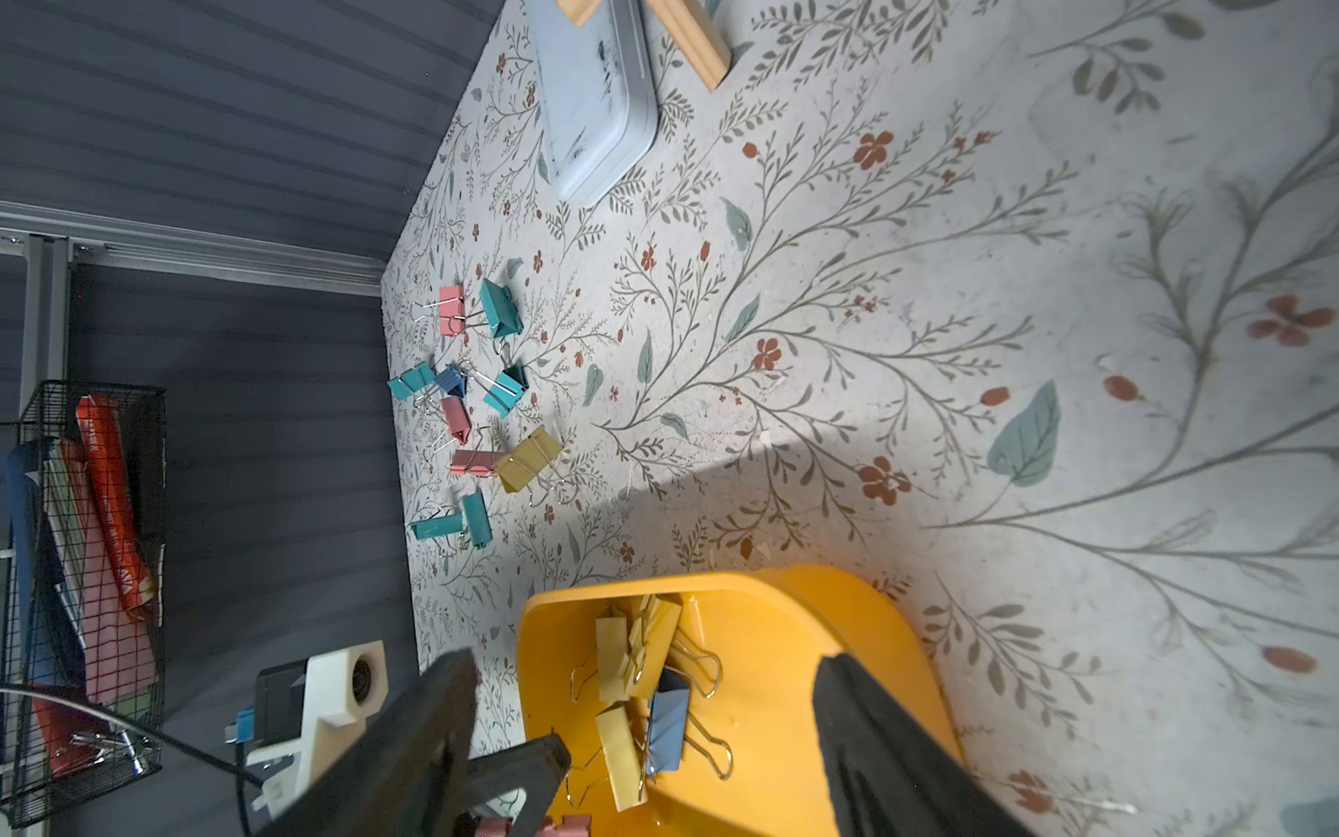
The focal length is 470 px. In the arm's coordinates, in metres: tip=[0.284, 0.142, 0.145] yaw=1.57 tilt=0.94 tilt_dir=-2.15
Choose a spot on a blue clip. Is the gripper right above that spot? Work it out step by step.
Blue clip: pixel (499, 306)
Going straight down, the gripper lands at: (915, 547)
Gap right in the image ≈ -0.339 m
Gap up in the image ≈ 0.135 m
Image right, in the arm's axes = (cos(yaw), sin(yaw)) = (cos(1.57), sin(1.57)) = (0.001, 1.000)
Image up, in the arm's axes = (-sin(yaw), cos(yaw)) = (-1.000, 0.001)
Move = gap right * image right + gap up * image up = -0.339 * (0.001, 1.000) + 0.135 * (-1.000, 0.001) = (-0.135, -0.339) m
Target = tip + move = (0.284, 0.142) + (-0.135, -0.339) = (0.149, -0.197) m
Length of the move = sqrt((-0.135)^2 + (-0.339)^2) = 0.365 m
Lined up (within 0.02 m)? 0.365 >= 0.02, so no
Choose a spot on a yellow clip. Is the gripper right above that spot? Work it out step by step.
Yellow clip: pixel (611, 722)
Going straight down, the gripper lands at: (915, 547)
Gap right in the image ≈ -0.170 m
Gap up in the image ≈ -0.137 m
Image right, in the arm's axes = (cos(yaw), sin(yaw)) = (cos(1.57), sin(1.57)) = (0.001, 1.000)
Image up, in the arm's axes = (-sin(yaw), cos(yaw)) = (-1.000, 0.001)
Move = gap right * image right + gap up * image up = -0.170 * (0.001, 1.000) + (-0.137) * (-1.000, 0.001) = (0.137, -0.170) m
Target = tip + move = (0.284, 0.142) + (0.137, -0.170) = (0.421, -0.028) m
Length of the move = sqrt(0.137^2 + (-0.170)^2) = 0.218 m
Lined up (within 0.02 m)? 0.218 >= 0.02, so no
